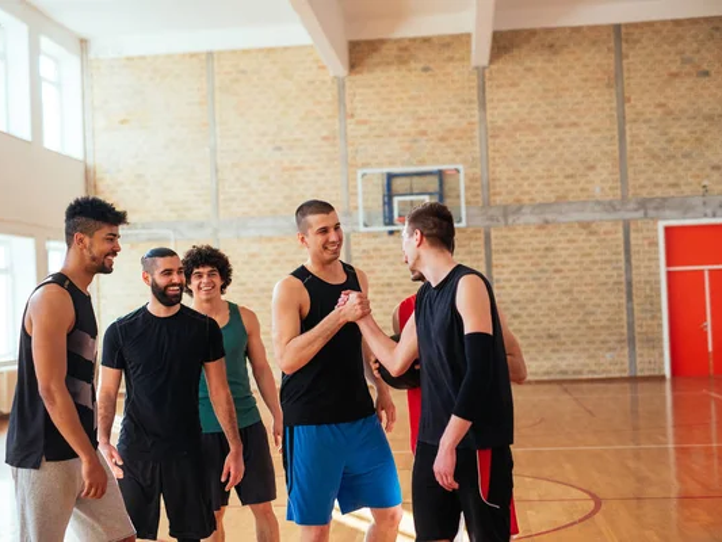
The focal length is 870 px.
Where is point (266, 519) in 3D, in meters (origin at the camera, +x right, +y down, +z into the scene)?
(-0.45, 1.17, 4.10)

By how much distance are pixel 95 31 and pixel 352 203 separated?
5155 mm

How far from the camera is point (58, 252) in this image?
1409cm

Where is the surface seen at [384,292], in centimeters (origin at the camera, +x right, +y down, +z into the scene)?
(37, 34, 1413)

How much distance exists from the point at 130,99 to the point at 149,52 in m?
0.86

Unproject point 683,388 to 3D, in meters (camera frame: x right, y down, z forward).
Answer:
(4.61, 1.67, 12.52)

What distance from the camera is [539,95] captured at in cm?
1407

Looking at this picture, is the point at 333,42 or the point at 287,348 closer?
the point at 287,348

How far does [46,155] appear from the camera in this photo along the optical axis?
44.0ft

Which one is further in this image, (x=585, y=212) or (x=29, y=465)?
(x=585, y=212)

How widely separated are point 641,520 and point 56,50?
487 inches

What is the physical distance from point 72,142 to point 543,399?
872 cm

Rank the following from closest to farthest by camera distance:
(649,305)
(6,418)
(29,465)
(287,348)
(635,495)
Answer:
(29,465)
(287,348)
(635,495)
(6,418)
(649,305)

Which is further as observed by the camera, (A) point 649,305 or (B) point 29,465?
(A) point 649,305

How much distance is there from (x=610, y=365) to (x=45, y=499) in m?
12.2

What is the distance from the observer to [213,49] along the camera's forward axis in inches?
572

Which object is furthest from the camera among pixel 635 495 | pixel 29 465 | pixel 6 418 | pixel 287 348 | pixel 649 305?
pixel 649 305

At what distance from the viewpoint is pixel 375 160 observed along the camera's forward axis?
46.7 feet

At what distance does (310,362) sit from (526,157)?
1109 cm

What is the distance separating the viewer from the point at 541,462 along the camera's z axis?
24.3 ft

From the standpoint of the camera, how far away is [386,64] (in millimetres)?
14236

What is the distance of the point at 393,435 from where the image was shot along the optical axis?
926 centimetres

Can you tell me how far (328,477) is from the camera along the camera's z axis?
11.6 ft
